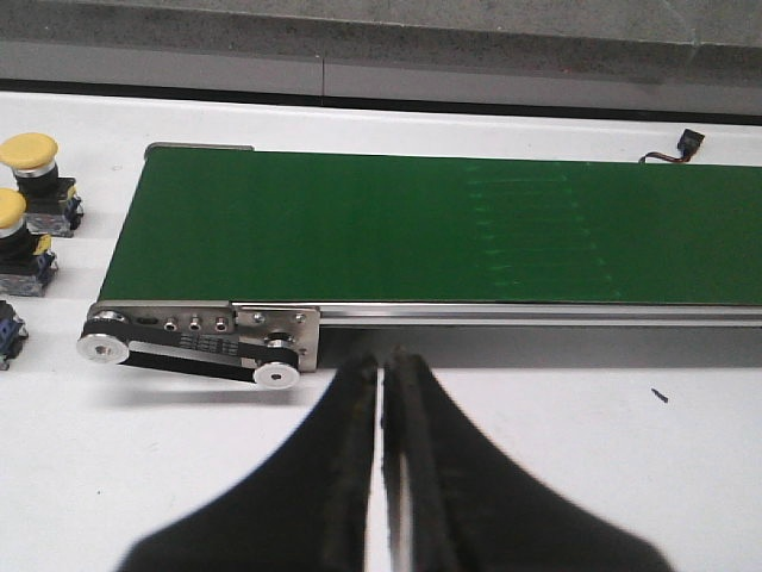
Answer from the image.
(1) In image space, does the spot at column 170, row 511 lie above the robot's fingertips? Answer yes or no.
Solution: no
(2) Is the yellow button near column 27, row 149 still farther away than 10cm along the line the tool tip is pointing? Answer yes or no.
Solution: yes
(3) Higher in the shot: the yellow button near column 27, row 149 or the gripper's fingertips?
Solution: the yellow button near column 27, row 149
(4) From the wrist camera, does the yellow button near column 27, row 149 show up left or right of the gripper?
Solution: left
